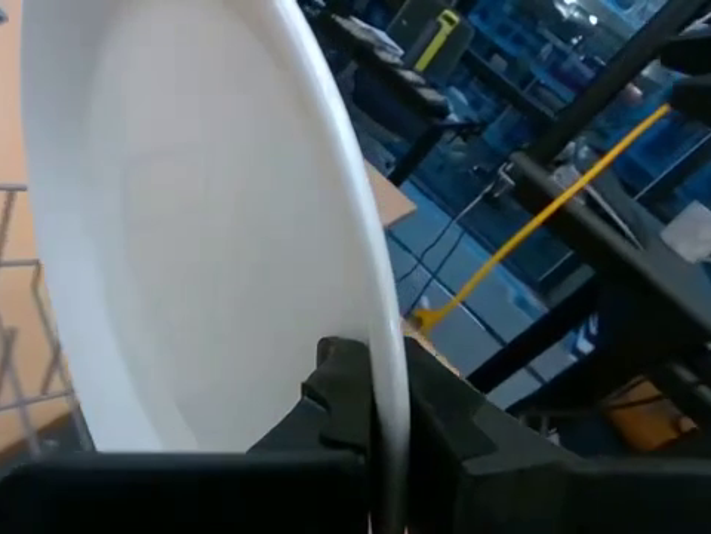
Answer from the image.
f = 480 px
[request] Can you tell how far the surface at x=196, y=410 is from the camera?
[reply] 16.4 cm
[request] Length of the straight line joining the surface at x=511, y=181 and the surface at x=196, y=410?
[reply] 77.1 cm
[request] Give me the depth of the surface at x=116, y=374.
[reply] 18.0 cm
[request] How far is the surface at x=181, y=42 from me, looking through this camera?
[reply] 13.0 cm
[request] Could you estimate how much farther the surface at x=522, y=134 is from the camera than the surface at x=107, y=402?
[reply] 297.5 cm
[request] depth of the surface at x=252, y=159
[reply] 12.3 cm
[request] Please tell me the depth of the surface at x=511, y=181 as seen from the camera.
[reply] 83.8 cm
